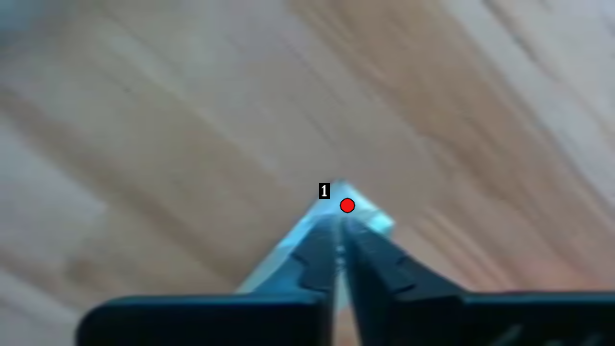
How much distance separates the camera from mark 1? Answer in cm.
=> It's 12 cm away.
